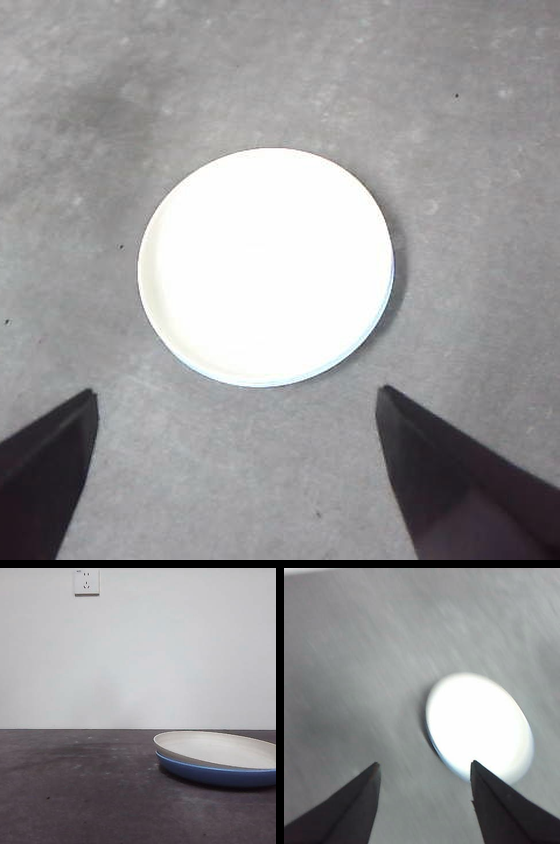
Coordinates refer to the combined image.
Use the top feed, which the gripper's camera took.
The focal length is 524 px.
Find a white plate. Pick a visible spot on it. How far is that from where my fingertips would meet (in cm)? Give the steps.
Where the fingertips would meet: pixel (240, 404), depth ≈ 12.3 cm
White plate: pixel (266, 266), depth ≈ 44.1 cm
Forward = object depth - fingertip depth = 44.1 - 12.3 = 31.8 cm
Right of the fingertips ≈ 2.4 cm
Down from the fingertips ≈ -4.0 cm
Distance = √(forward² + right² + down²) = √(31.8² + 2.4² + (-4.0)²) = 32.1 cm
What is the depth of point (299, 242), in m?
0.45
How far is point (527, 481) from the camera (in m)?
0.08
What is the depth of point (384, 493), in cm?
34.9
